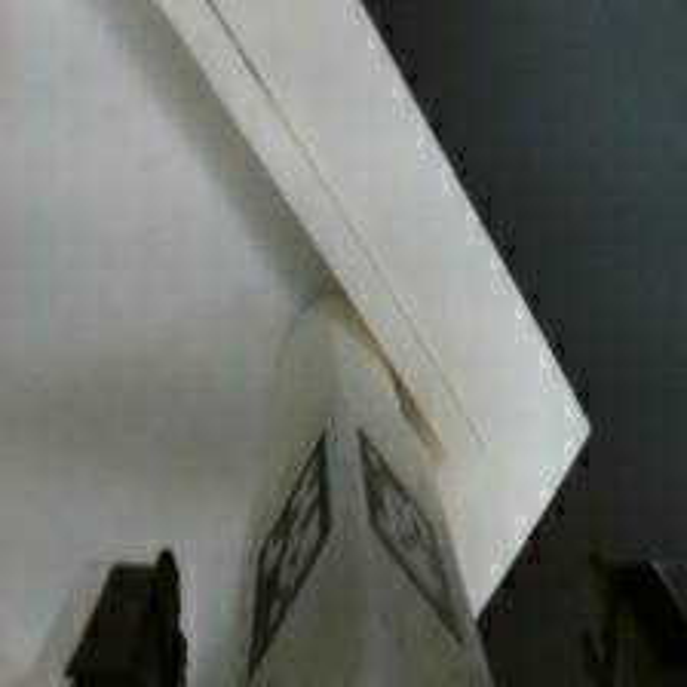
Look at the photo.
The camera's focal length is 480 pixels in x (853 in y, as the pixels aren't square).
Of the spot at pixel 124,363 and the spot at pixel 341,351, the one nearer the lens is the spot at pixel 341,351.
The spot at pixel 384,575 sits 68 millimeters from the camera.
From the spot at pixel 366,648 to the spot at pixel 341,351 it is 56 millimeters.
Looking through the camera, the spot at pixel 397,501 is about 85 millimeters away.
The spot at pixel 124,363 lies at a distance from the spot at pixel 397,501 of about 86 millimeters.
